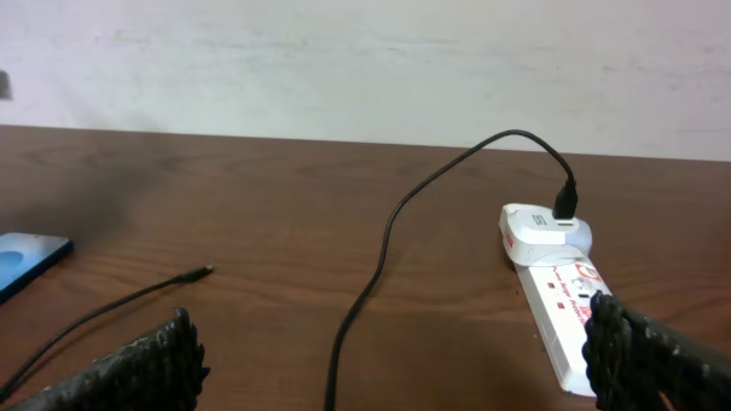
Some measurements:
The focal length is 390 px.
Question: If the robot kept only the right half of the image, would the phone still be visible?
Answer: no

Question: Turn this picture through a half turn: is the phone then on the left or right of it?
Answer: right

